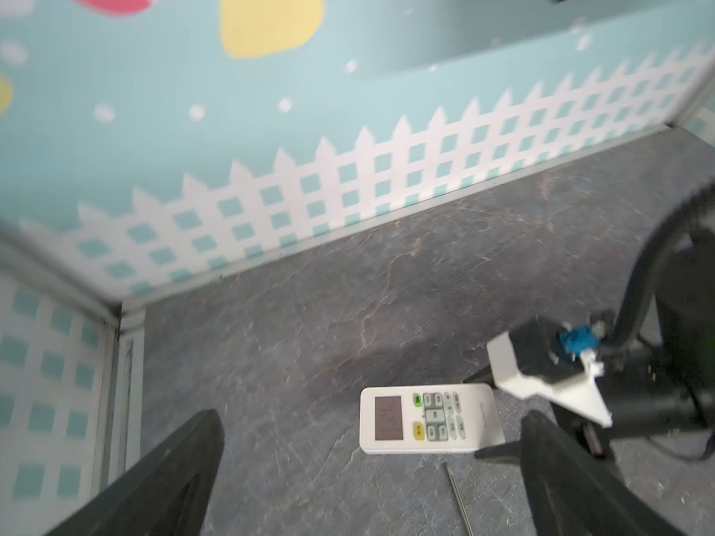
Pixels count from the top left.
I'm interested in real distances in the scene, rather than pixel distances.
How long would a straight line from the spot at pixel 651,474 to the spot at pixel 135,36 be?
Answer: 664 mm.
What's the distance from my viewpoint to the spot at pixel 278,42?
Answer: 312 mm.
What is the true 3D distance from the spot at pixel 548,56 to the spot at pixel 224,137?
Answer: 480 mm.
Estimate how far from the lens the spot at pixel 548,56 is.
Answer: 434 mm.
